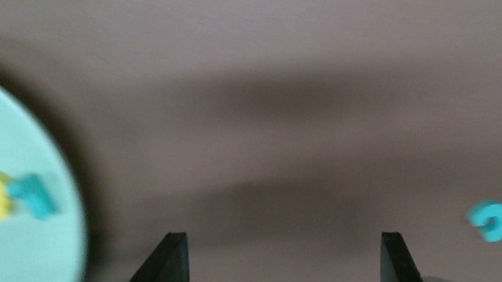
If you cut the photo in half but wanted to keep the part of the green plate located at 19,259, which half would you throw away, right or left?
Right.
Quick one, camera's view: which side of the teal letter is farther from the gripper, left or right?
Left.
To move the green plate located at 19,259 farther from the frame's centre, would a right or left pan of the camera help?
Right.
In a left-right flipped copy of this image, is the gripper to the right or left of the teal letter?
Left.
